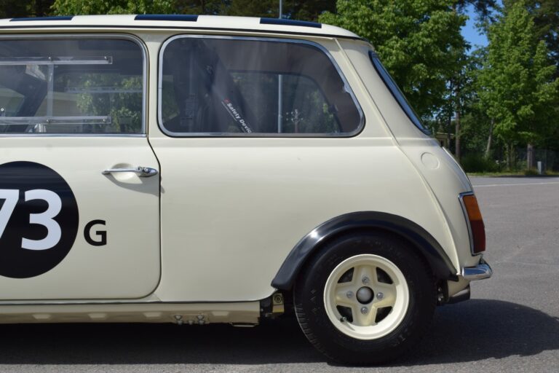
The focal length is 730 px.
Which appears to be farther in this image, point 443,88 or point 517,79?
point 517,79

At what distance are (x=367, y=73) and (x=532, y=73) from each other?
42.5 m

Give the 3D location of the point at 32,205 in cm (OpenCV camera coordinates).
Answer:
(-129, 10, 382)

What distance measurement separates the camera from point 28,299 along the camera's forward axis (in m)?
3.86

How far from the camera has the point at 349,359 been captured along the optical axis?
399 centimetres

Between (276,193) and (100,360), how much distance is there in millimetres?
1407

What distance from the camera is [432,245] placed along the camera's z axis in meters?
3.96

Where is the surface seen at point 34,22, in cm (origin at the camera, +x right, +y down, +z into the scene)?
(-137, -92, 409)

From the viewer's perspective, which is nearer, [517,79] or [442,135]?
[517,79]

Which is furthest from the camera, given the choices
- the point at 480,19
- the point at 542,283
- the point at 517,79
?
the point at 480,19

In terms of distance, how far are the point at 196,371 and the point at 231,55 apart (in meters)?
1.77

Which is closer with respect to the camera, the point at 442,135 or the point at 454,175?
the point at 454,175

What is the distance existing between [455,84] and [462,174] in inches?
2050

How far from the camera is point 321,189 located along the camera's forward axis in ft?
13.0

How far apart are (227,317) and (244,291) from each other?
19cm

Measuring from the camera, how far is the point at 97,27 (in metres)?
4.07

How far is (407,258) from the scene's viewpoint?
397 centimetres

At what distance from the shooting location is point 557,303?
19.3 ft

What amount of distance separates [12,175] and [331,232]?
1.71 meters

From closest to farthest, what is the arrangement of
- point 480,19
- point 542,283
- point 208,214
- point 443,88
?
point 208,214
point 542,283
point 443,88
point 480,19

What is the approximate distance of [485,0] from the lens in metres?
53.4

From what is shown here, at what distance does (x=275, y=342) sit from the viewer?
462 centimetres

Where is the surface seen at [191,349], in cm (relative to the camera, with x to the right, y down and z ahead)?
(-53, 98, 443)
